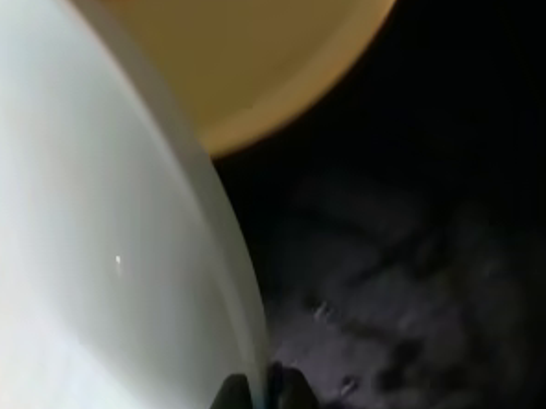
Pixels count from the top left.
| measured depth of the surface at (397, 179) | 20 cm |
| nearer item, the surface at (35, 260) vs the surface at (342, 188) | The surface at (35, 260) |
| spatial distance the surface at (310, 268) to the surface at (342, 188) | 3 cm |
